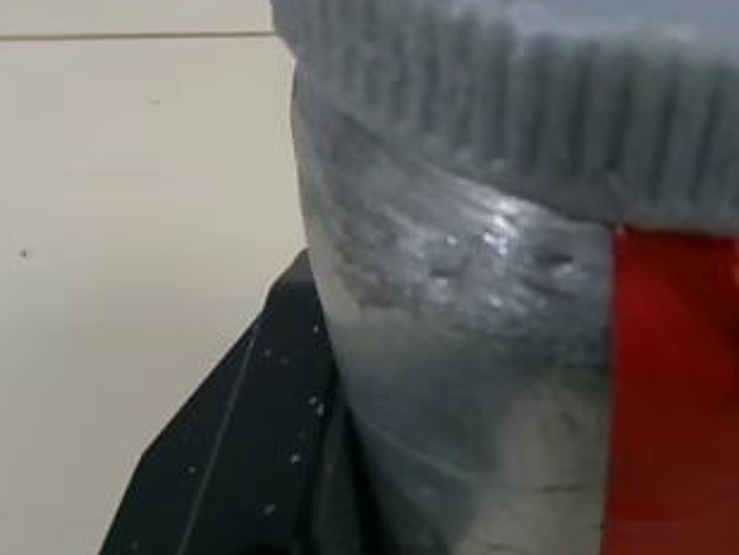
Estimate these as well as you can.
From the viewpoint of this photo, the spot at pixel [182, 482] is 6.4 centimeters away.
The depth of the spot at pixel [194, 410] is 6.9 centimeters.
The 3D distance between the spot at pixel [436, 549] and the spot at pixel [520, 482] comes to 1.1 centimeters.
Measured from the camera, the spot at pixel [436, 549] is 6.5 centimeters away.
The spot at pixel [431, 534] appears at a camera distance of 6.5 centimeters.
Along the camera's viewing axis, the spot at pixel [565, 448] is 5.4 centimeters out.
